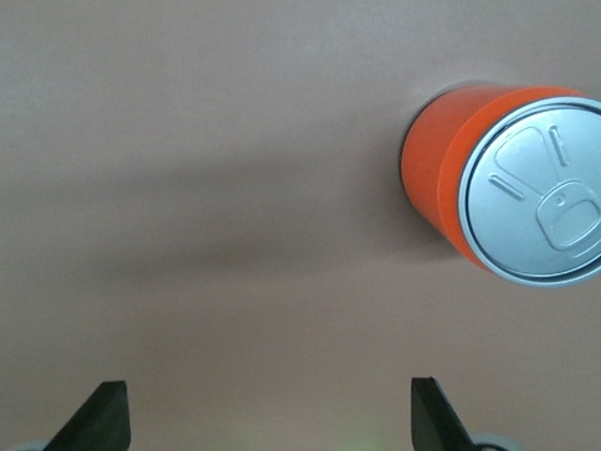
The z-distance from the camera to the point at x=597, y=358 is 0.672 m.
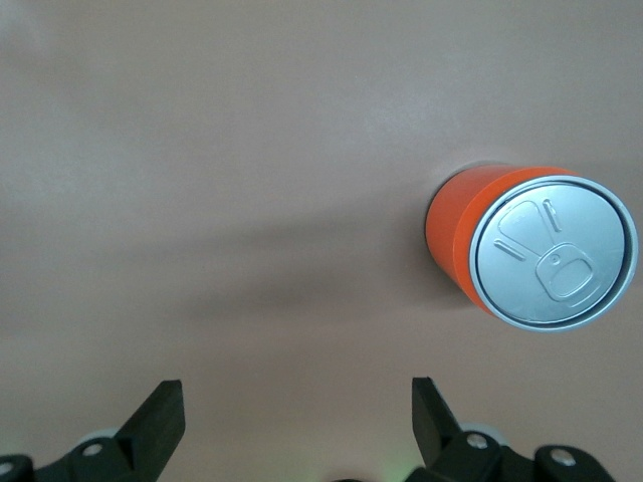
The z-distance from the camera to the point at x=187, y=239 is 0.630 m.
